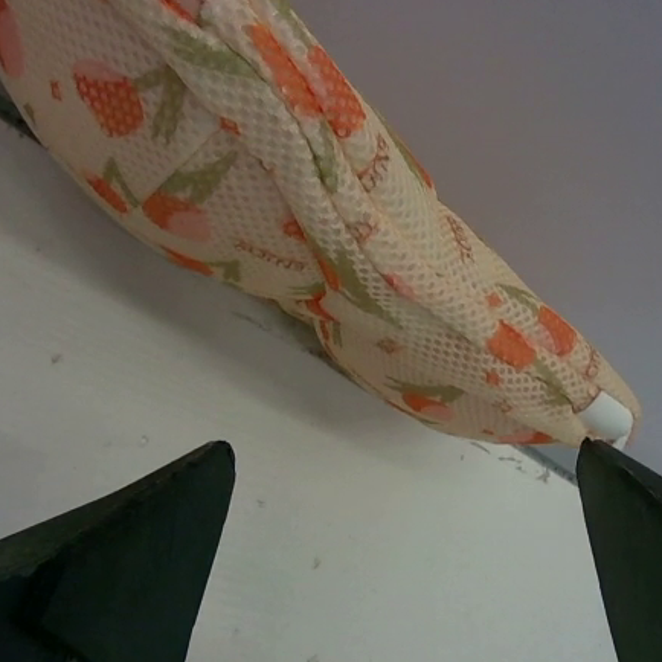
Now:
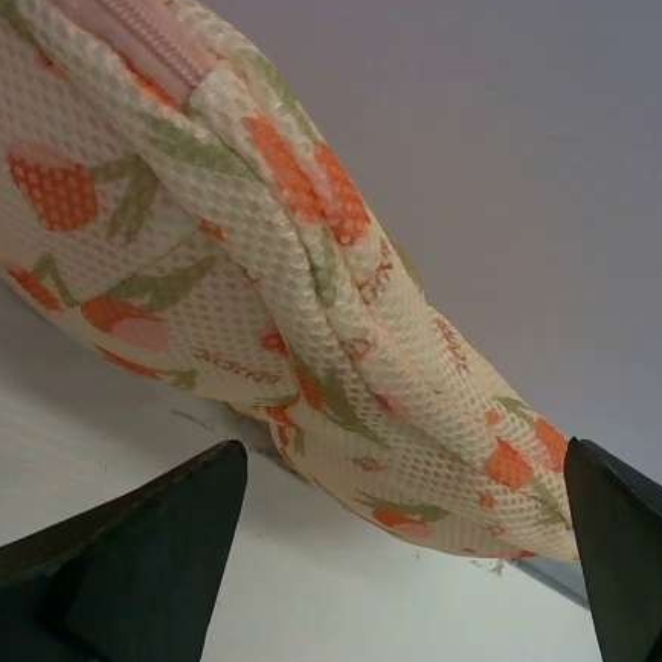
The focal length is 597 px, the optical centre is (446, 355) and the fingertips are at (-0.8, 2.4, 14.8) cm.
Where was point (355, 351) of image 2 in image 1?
[359, 233]
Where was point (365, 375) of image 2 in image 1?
[370, 256]
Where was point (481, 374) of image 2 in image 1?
[487, 264]
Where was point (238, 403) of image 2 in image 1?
[282, 298]
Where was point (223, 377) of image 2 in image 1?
[260, 266]
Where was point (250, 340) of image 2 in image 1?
[275, 228]
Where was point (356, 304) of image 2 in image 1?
[357, 191]
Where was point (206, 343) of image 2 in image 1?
[240, 232]
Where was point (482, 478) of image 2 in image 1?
[487, 356]
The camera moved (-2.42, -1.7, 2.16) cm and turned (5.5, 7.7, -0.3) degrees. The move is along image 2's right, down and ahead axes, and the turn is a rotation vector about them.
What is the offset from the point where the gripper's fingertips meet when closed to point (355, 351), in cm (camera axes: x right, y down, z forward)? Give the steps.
Same point in image 1: (359, 233)
Lens distortion: small
Without the rotation = (359, 233) rotated by (-5.5, -7.7, 0.3) degrees = (277, 288)
Parallax in x = 277 − 355 = -78 px
Pixels from centre = 277 − 446 = -169 px
Depth = (focal length × move right − pixels from centre × move ahead) ÷ parallax = (597 × (-2.42) − (-169) × 2.16) ÷ (-78) = (-1444.74 − (-365.04)) ÷ (-78) = -1079.7 ÷ (-78) = 13.8 cm
Right of the camera = (x − centre x) × depth ÷ focal length = (355 − 446) × 13.8 ÷ 597 = -2.1 cm
Down from the camera = (y − centre y) × depth ÷ focal length = (351 − 355) × 13.8 ÷ 597 = -0.1 cm
From the fingertips = (right, down, depth) − fingertips = (-2.1, -0.1, 13.8) − (-0.8, 2.4, 14.8) = (-1.3, -2.5, -1.0) cm
Between the fingers? no
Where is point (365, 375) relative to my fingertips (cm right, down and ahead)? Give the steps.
Same point in image 1: (370, 256)
Lens distortion: small
Without the rotation = (370, 256) rotated by (-5.5, -7.7, 0.3) degrees = (288, 312)
Parallax in x = 288 − 365 = -77 px
Pixels from centre = 288 − 446 = -158 px
Depth = (focal length × move right − pixels from centre × move ahead) ÷ parallax = (597 × (-2.42) − (-158) × 2.16) ÷ (-77) = (-1444.74 − (-341.28)) ÷ (-77) = -1103.46 ÷ (-77) = 14.3 cm
Right of the camera = (x − centre x) × depth ÷ focal length = (365 − 446) × 14.3 ÷ 597 = -1.9 cm
Down from the camera = (y − centre y) × depth ÷ focal length = (375 − 355) × 14.3 ÷ 597 = 0.5 cm
From the fingertips = (right, down, depth) − fingertips = (-1.9, 0.5, 14.3) − (-0.8, 2.4, 14.8) = (-1.1, -1.9, -0.5) cm
Between the fingers? maybe
